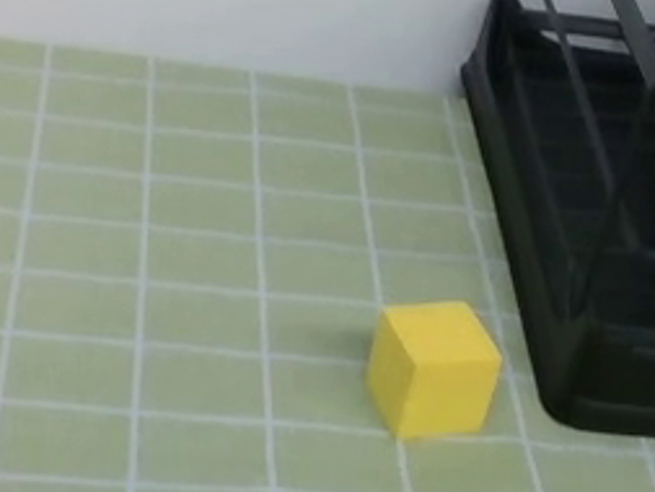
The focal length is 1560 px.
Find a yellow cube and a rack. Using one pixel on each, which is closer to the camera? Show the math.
Yellow cube: at (433, 374), depth ≈ 57.7 cm
Rack: at (651, 322), depth ≈ 63.5 cm
Depths: 57.7 < 63.5
Closer to the camera: yellow cube
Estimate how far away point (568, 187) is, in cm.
72.3
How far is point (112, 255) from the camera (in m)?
0.67
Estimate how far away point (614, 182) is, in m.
0.61
